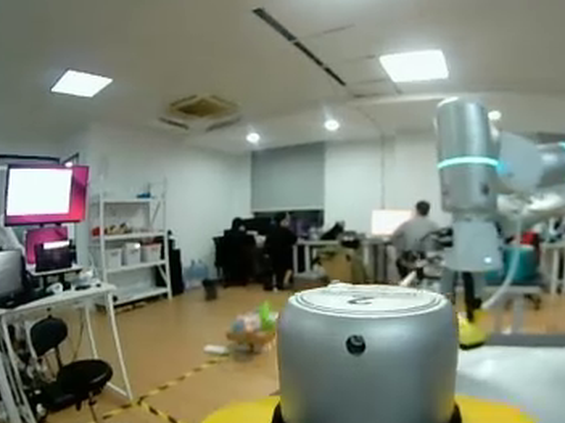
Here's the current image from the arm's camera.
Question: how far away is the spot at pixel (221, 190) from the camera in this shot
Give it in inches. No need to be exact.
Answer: 237

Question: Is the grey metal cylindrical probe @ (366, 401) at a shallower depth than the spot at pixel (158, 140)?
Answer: yes

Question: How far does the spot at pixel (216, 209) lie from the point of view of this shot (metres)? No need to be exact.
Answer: 5.94

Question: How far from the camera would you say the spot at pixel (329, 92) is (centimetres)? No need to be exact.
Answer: 394

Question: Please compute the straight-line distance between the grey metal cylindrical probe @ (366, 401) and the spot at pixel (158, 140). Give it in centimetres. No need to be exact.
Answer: 563

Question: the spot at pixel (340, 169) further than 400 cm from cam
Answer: yes

